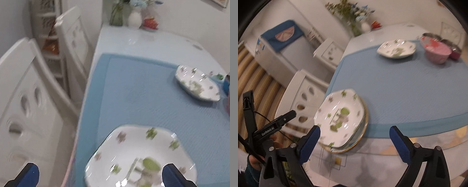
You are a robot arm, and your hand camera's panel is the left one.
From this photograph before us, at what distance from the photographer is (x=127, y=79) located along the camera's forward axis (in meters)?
0.45

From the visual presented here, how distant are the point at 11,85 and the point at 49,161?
0.19 meters

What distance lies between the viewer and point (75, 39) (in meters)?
0.60

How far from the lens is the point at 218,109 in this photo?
1.393 ft

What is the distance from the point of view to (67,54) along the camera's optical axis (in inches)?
19.77

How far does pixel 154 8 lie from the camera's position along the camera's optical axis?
3.035ft

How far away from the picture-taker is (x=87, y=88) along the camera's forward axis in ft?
1.31

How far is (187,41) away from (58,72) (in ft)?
3.33

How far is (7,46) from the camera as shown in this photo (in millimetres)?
706

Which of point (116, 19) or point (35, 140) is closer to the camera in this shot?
point (35, 140)

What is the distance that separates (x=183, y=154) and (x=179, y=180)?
187 mm

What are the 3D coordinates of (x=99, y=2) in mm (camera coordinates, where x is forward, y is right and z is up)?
(755, -71, 546)

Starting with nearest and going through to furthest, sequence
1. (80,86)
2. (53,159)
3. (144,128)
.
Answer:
1. (144,128)
2. (53,159)
3. (80,86)

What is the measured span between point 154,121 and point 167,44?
63.7 centimetres

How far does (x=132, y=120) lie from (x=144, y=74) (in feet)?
0.66

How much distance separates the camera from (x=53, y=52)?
0.98 metres

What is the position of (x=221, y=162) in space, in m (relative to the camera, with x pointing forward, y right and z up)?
(0.274, 0.280, -0.155)

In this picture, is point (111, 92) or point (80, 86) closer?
point (111, 92)

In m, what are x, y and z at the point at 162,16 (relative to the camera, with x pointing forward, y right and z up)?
(0.957, 0.359, 0.592)

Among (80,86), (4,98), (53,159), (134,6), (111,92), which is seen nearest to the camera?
(4,98)

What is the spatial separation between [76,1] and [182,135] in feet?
2.84

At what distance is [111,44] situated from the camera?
0.67 metres

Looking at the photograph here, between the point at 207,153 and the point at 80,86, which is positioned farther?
the point at 80,86
